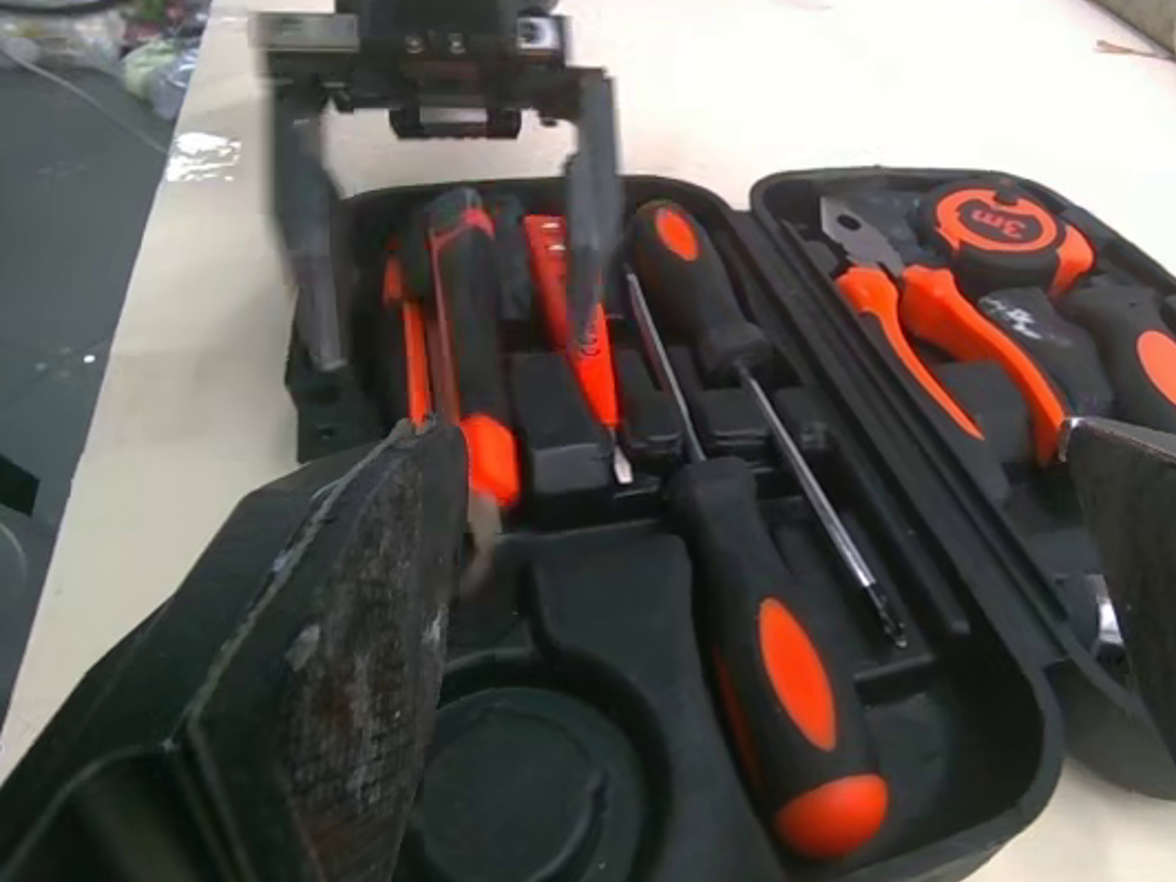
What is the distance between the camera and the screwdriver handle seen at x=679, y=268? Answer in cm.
28.7

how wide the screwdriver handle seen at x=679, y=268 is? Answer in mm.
26

